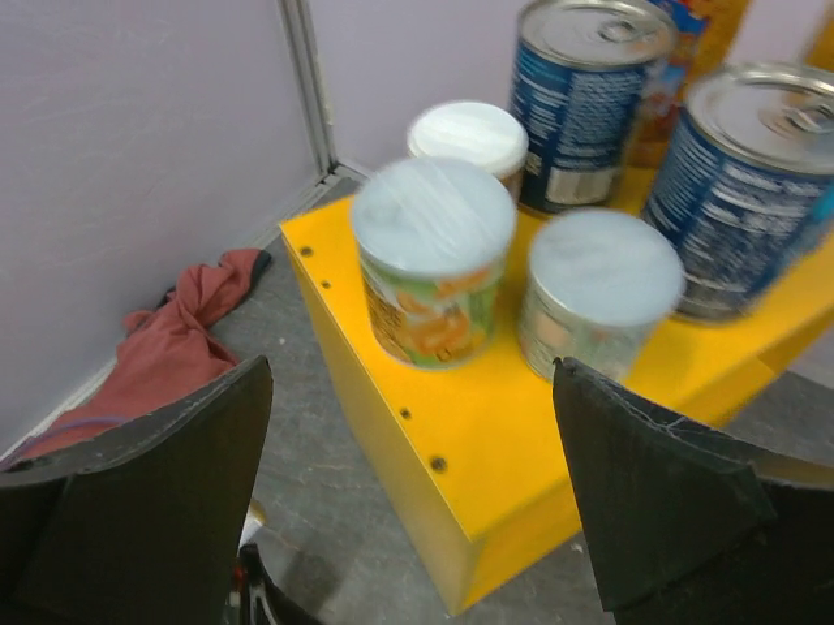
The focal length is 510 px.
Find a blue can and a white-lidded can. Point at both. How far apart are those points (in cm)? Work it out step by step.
Blue can: at (746, 175), depth: about 21.3 cm
White-lidded can: at (606, 274), depth: about 22.4 cm
Offset across the image: about 6.9 cm
Depth offset = 22.4 - 21.3 = 1.1 cm
Straight-line distance = sqrt(offset across the image^2 + depth offset^2) = sqrt(6.9^2 + 1.1^2) = 7.0 cm
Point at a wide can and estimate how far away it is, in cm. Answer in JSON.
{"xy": [589, 55], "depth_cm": 25.9}
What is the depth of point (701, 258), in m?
0.253
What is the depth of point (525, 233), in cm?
33.8
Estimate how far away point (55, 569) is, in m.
0.061
